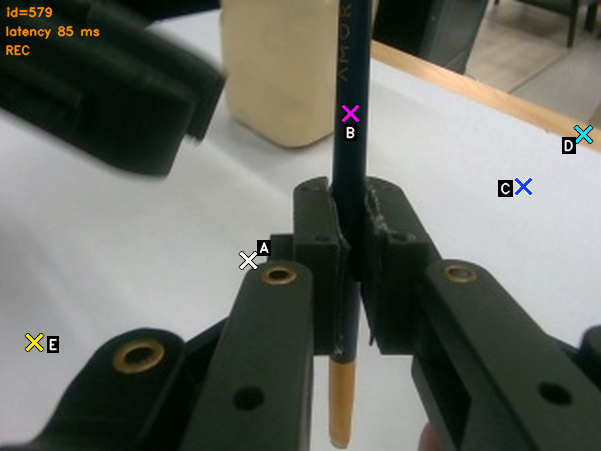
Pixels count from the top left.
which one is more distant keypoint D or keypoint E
keypoint D

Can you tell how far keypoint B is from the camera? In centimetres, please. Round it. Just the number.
10

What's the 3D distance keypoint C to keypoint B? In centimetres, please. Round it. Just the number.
25

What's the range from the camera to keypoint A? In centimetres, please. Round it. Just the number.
22

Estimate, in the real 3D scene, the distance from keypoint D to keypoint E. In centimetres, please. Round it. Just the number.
48

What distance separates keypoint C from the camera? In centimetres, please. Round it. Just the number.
29

